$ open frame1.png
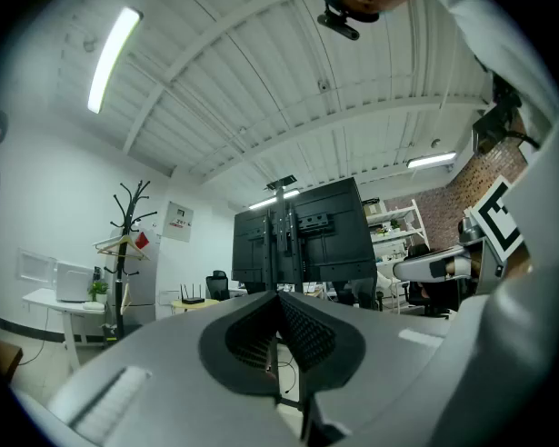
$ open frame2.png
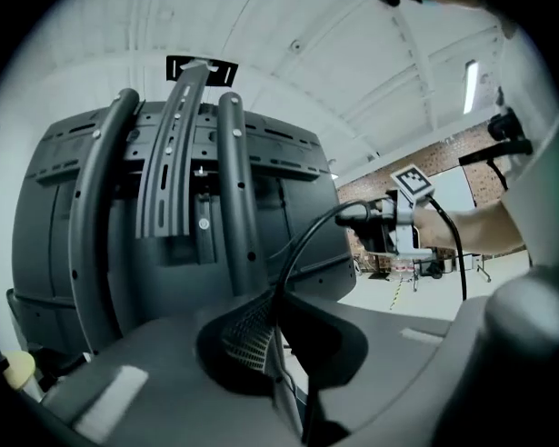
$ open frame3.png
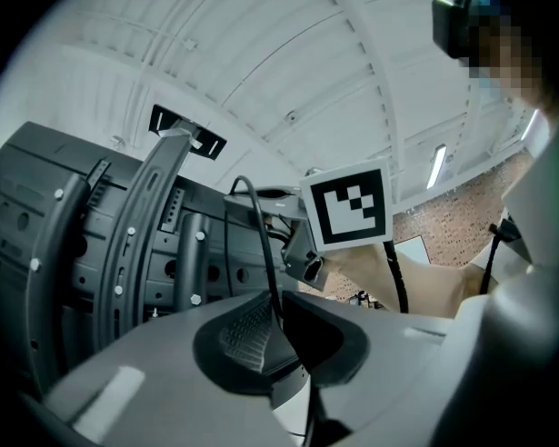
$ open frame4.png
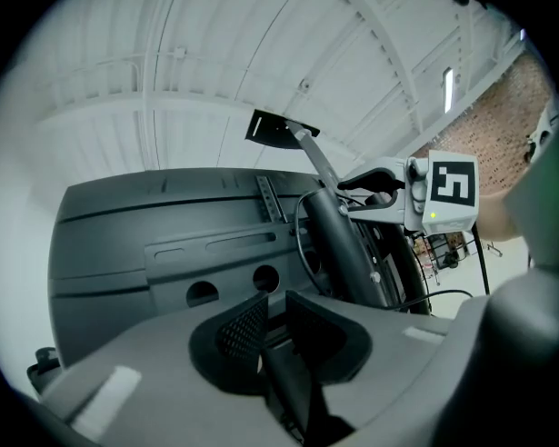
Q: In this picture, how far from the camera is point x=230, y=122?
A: Roughly 122 centimetres.
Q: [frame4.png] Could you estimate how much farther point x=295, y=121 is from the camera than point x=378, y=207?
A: Roughly 20 centimetres.
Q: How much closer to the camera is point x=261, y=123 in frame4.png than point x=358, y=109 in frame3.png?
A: 81 centimetres.
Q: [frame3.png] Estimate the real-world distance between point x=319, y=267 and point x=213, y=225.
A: Roughly 30 centimetres.
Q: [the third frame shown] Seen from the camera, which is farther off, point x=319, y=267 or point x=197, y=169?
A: Point x=197, y=169.
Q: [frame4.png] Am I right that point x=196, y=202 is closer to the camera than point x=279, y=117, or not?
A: Yes.
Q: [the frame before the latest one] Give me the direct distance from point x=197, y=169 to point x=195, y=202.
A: Roughly 177 centimetres.
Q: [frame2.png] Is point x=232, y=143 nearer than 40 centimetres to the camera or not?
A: Yes.
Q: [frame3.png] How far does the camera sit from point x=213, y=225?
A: Roughly 36 centimetres.
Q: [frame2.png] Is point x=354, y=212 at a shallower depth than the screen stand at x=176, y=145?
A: No.
